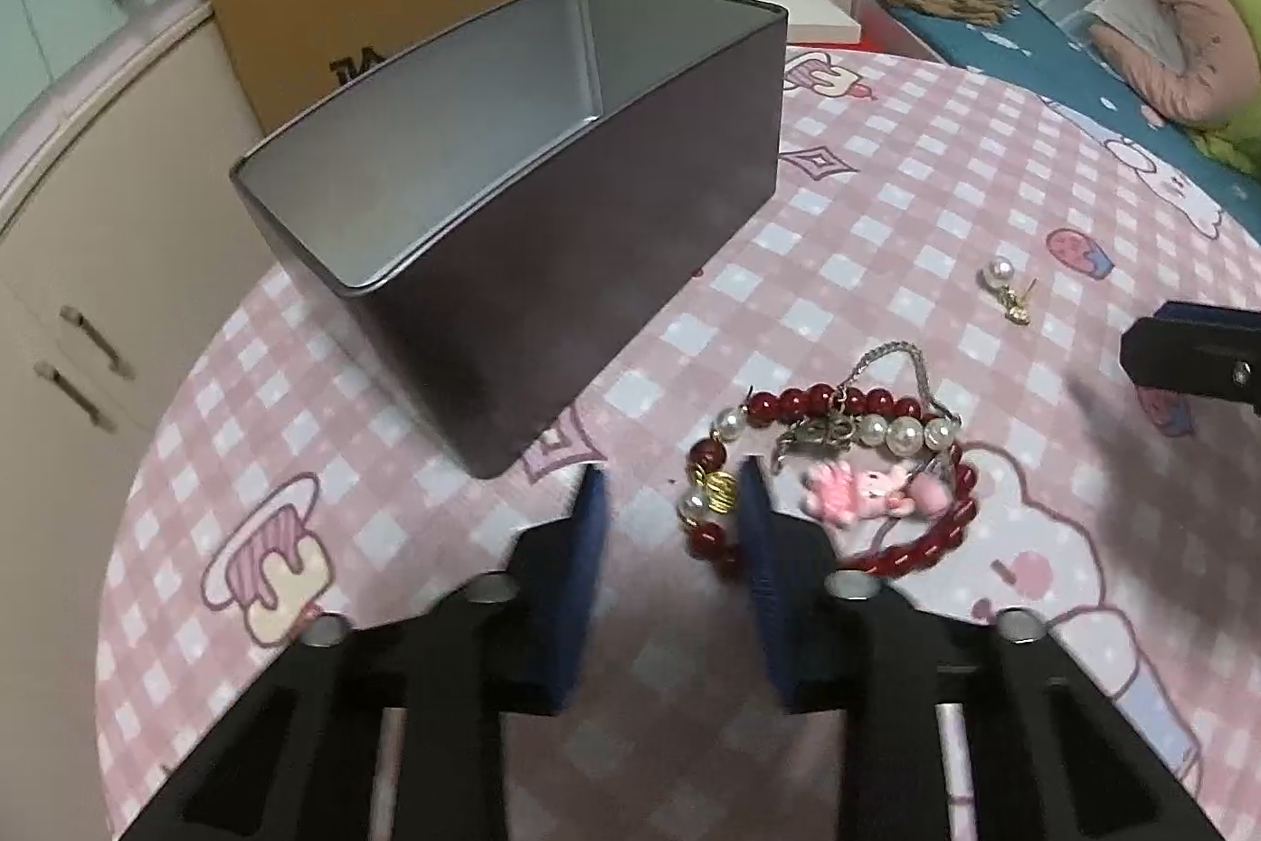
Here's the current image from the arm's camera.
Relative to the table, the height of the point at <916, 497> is 0.0 cm.
